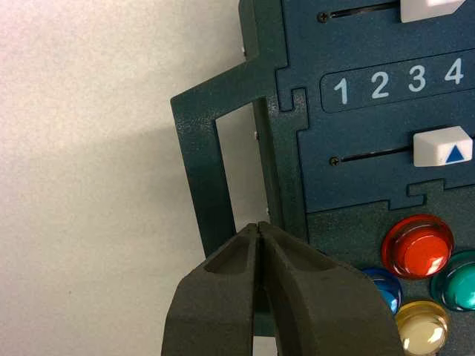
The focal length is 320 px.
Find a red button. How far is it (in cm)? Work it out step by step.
Position in the image: (417, 245)
Opposite edges: (382, 246), (453, 246)
Span in the image = 453 - 382 = 71 px
Actual span ~ 3.0 cm
Distance = focal length * actual span / span in the image = 320 * 3.0 / 71 = 13.5 cm
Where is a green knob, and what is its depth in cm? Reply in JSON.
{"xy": [465, 285], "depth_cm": 14.7}
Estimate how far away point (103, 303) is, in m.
0.255
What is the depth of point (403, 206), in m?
0.143
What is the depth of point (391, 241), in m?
0.144
